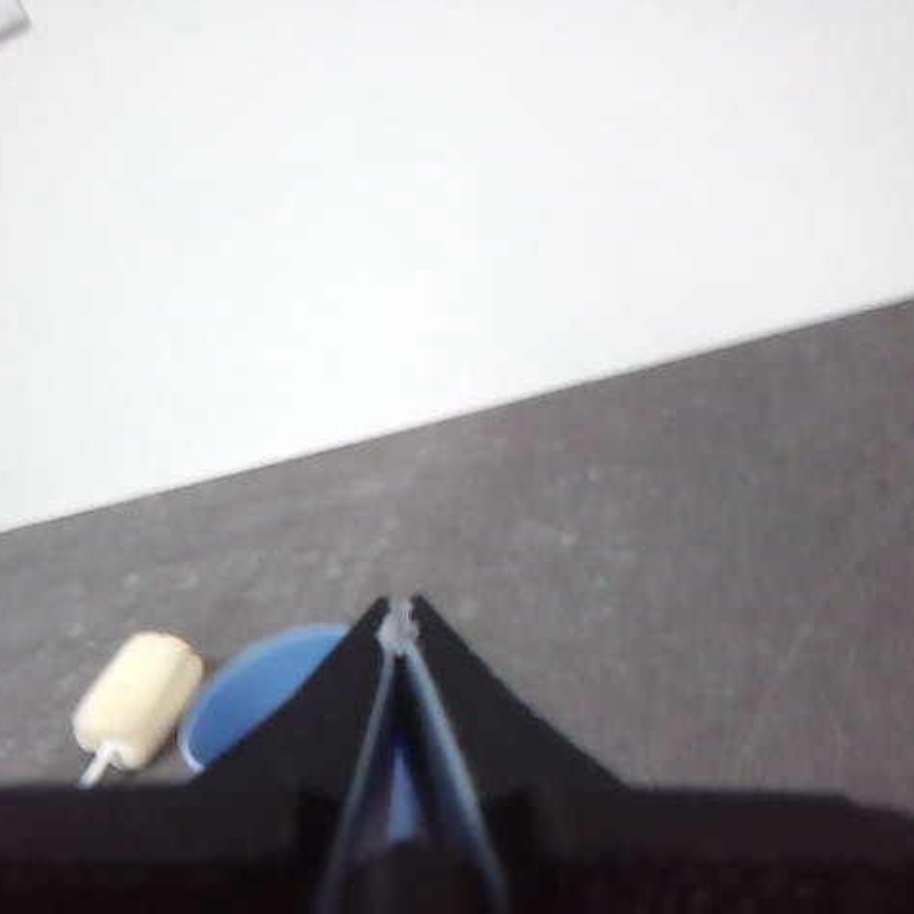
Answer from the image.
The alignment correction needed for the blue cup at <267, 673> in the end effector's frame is 2.3 in to the left and 6.2 in down.
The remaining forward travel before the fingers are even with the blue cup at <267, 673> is 8.1 in.
